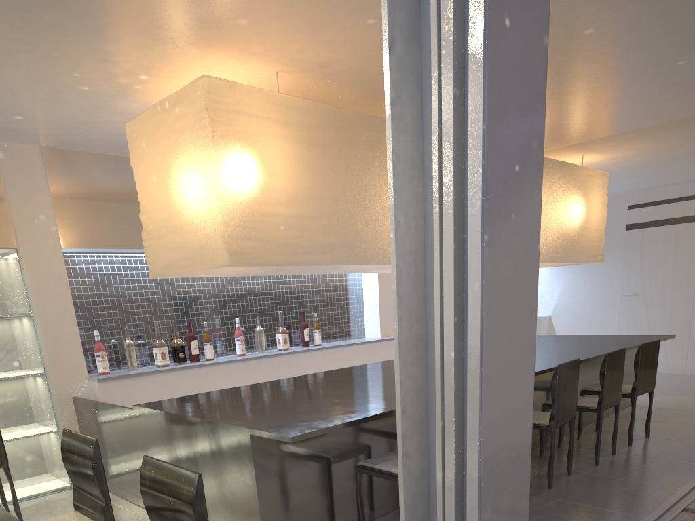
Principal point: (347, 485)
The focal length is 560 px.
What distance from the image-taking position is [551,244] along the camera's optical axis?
8.24 ft

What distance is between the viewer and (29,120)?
1.70m

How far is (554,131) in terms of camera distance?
2.21m

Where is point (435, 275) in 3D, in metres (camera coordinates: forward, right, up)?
(0.78, 0.12, 0.29)

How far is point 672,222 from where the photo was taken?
3.75 metres

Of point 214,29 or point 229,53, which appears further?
point 229,53

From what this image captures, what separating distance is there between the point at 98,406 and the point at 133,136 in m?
0.88

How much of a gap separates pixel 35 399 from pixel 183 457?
861 mm

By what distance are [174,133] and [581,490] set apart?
1586 mm

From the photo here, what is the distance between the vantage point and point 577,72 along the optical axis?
1603 millimetres

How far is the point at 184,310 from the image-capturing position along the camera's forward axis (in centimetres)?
257

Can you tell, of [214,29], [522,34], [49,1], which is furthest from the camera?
[214,29]

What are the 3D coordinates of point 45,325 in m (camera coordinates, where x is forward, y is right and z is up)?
(2.08, -1.12, 0.59)

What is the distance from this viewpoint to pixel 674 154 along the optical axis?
2.75m

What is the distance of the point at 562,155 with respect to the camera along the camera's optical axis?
8.61 ft

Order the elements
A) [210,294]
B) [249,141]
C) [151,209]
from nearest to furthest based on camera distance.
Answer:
[249,141] < [151,209] < [210,294]

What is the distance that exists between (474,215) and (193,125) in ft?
3.28

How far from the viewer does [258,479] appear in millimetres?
1386

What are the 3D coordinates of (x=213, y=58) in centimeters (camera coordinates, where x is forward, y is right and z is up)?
(136, -33, 104)

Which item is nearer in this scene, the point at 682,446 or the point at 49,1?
the point at 49,1

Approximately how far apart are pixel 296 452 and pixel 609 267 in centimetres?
368

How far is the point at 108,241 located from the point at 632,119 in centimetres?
205

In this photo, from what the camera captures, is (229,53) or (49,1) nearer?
(49,1)
